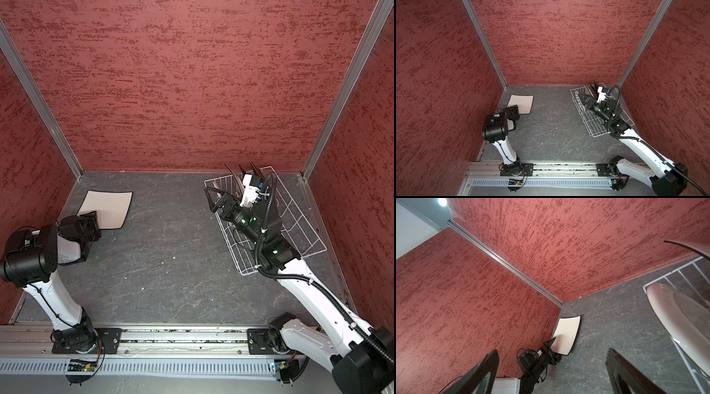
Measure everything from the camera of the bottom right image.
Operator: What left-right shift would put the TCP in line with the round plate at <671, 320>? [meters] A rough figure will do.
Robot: right 0.19 m
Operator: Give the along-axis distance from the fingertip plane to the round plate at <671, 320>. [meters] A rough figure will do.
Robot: approx. 0.07 m
